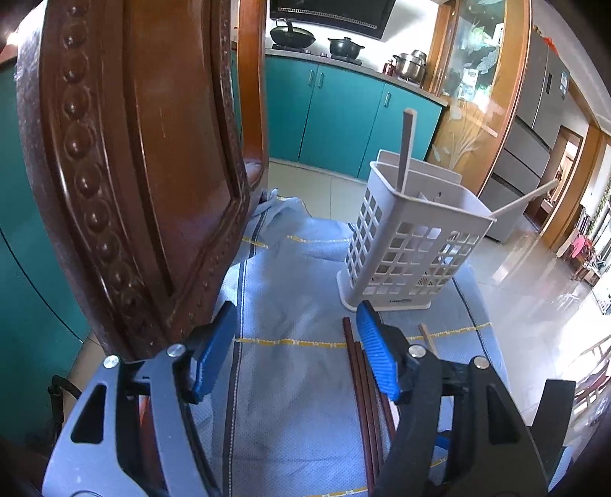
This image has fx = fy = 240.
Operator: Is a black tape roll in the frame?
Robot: Nope.
Operator: Depth to the spot at (389, 357), please.
Robot: 6.8cm.
Operator: How far does the camera sit from the dark red chopsticks seen at (363, 386)?
Robot: 19.3cm.
Operator: Work out whether the spot at (358, 142) or the spot at (386, 79) is the more distant one.
Robot: The spot at (358, 142).
